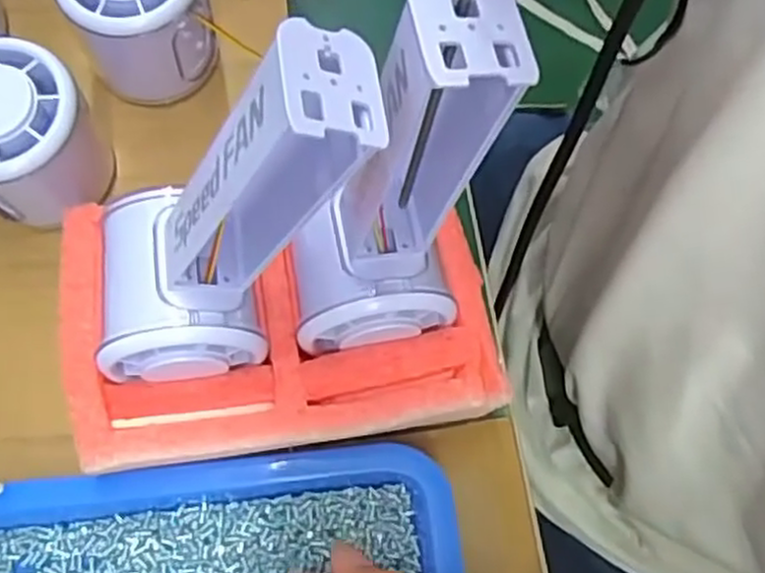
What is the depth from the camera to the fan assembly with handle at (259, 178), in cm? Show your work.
Edges: (327, 29), (124, 381)
Physical span across the view: about 12.1 cm
Span in pixels = sqrt((327 - 124)^2 + (381 - 29)^2) = 406 px
Focal length: about 750 px
Distance = focal length * physical span / span in pixels = 750 * 12.1 / 406 = 22.4 cm
